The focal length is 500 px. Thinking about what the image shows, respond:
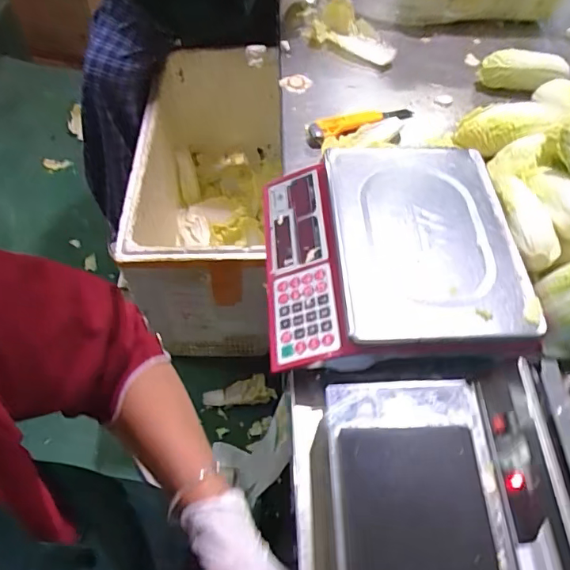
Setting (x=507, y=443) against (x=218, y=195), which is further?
(x=218, y=195)

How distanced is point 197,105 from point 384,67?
60.6 centimetres

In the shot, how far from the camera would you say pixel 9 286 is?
29.4 centimetres

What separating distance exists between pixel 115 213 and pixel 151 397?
0.993 m

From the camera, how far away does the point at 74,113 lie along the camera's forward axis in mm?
2057

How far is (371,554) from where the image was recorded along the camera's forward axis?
0.447m

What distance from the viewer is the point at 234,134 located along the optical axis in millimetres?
1434

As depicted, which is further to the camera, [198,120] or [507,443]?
[198,120]

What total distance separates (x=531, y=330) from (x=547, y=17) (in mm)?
840

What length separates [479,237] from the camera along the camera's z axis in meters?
0.606

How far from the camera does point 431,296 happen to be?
56.1cm

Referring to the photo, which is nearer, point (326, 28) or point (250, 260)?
point (250, 260)

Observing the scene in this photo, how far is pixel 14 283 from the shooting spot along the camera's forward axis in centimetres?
29.7

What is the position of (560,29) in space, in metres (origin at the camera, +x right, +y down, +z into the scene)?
(0.597, -0.554, 1.078)

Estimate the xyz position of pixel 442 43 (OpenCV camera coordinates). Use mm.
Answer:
(319, -487, 1005)

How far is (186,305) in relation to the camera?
3.403 ft

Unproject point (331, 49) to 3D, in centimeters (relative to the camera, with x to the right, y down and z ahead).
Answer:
(9.4, -47.9, 101.0)

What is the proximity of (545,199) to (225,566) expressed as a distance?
1.961 feet

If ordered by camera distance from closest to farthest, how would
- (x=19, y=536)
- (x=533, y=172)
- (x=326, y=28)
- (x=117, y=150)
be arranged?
(x=19, y=536), (x=533, y=172), (x=326, y=28), (x=117, y=150)

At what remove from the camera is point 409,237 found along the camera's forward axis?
23.45 inches

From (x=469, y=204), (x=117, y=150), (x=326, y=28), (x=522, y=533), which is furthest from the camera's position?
(x=117, y=150)

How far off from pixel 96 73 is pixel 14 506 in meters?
0.990

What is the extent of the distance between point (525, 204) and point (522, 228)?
3.5cm
